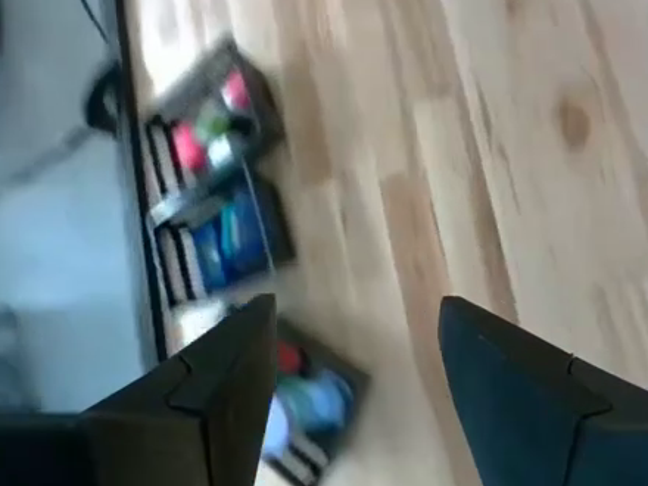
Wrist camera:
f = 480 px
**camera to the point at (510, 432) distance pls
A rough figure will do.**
3 in

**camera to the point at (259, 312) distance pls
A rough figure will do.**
4 in

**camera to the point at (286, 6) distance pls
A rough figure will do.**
19 in

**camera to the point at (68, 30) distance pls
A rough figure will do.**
97 in

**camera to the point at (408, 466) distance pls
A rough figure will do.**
15 in

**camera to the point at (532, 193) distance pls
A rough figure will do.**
13 in

